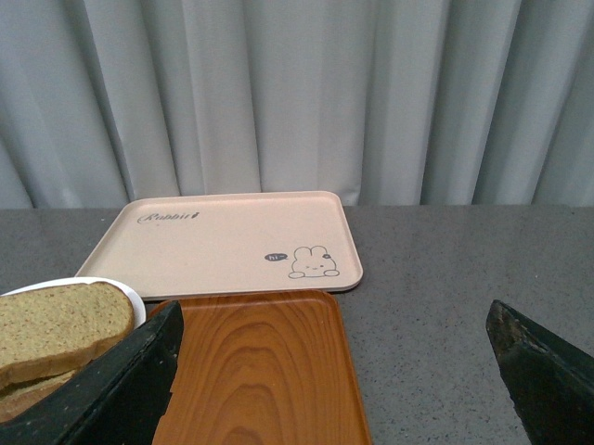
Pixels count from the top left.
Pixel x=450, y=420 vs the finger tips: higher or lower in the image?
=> Lower.
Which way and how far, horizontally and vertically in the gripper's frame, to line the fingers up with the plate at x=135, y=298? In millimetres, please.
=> 184 mm to the left, 196 mm down.
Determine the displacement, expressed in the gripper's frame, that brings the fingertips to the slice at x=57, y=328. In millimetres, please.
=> 225 mm to the left, 175 mm down, 163 mm forward.
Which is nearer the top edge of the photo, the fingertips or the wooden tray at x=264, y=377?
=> The fingertips.
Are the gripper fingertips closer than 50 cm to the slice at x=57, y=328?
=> Yes.
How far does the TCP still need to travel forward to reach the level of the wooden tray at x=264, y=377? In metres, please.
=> 0.161 m.
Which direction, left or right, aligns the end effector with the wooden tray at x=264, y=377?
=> Left.
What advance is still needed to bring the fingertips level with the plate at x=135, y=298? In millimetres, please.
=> 228 mm.
